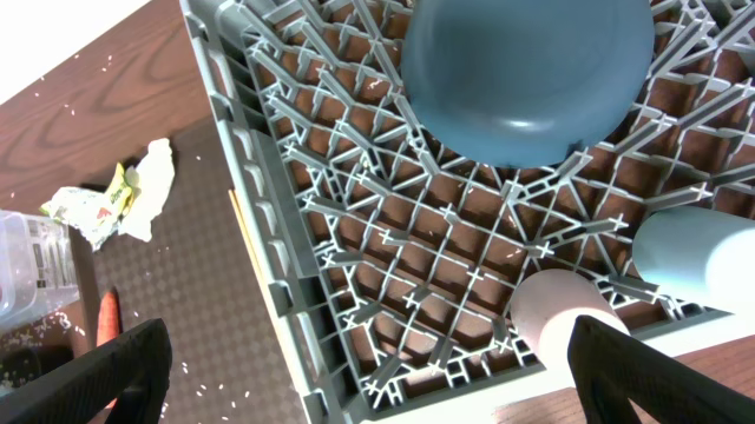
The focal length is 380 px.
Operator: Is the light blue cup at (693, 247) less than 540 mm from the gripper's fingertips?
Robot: Yes.
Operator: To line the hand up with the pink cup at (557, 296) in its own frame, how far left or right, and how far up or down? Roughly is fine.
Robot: To line the gripper up with the pink cup at (557, 296) in its own frame, it should move 134 mm right and 103 mm down.
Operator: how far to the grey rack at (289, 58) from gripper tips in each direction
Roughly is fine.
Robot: 101 mm left, 48 mm up and 403 mm forward, relative to the hand.
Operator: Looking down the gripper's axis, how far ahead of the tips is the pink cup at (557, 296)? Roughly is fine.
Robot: 158 mm forward.
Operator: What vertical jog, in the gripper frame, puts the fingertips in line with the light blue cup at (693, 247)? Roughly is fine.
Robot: The TCP, moving up or down in the end effector's frame to center on the light blue cup at (693, 247), needs to go 55 mm down.
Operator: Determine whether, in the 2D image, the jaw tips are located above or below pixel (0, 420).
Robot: In the 2D image, the jaw tips are above pixel (0, 420).
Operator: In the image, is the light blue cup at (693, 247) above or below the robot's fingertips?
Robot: In the image, the light blue cup at (693, 247) is above the robot's fingertips.
